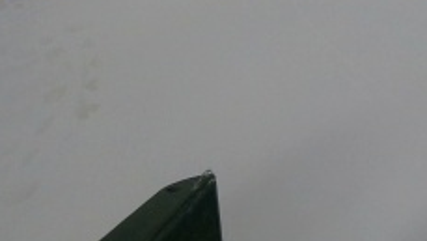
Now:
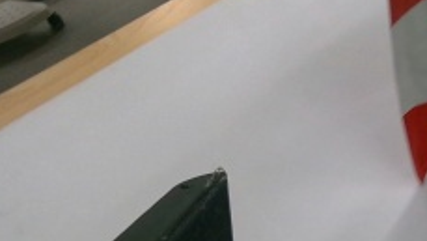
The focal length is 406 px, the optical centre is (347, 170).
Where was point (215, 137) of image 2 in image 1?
out of view
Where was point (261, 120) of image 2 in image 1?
out of view
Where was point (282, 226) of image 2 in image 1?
[357, 63]
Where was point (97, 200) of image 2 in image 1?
[166, 27]
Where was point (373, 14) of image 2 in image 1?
out of view
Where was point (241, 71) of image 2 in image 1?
out of view
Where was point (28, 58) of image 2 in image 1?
out of view
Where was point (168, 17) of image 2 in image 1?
out of view
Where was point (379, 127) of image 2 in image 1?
out of view
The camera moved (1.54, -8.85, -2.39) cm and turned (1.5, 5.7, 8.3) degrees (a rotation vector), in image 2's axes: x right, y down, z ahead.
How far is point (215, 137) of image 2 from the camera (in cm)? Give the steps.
Match in image 1: out of view, so can't triangulate
Depth ≈ 30.6 cm
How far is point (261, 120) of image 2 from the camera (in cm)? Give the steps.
Match in image 1: out of view, so can't triangulate
Depth ≈ 31.2 cm
